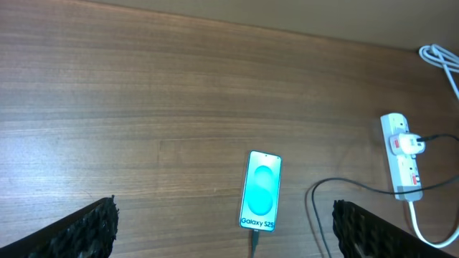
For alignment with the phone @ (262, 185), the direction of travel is right.
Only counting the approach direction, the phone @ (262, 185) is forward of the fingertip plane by 287 millimeters.
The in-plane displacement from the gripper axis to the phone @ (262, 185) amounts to 63 millimeters to the right and 225 millimeters down.
